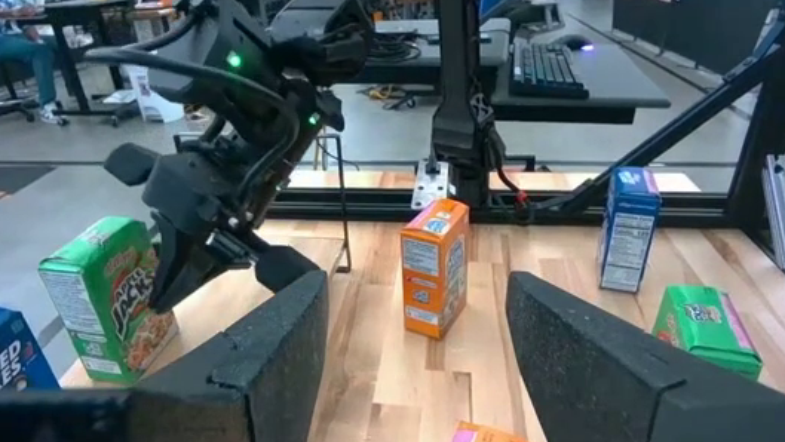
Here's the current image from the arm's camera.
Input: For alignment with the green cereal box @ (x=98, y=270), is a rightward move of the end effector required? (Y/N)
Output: N
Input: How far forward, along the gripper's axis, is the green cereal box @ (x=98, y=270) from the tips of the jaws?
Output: Close to 24.9 centimetres.
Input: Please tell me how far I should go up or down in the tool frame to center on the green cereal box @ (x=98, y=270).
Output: Shift 12.5 centimetres down.
